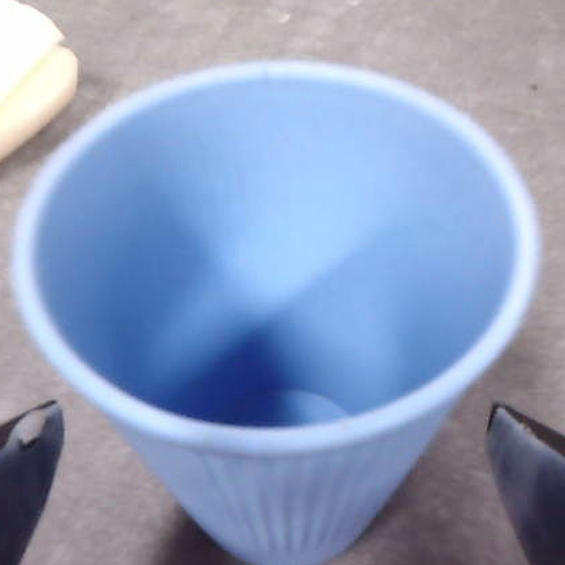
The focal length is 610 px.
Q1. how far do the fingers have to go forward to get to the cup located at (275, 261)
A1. about 2.4cm

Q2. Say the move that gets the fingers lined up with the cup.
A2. 0.1cm to the left / 2.8cm up

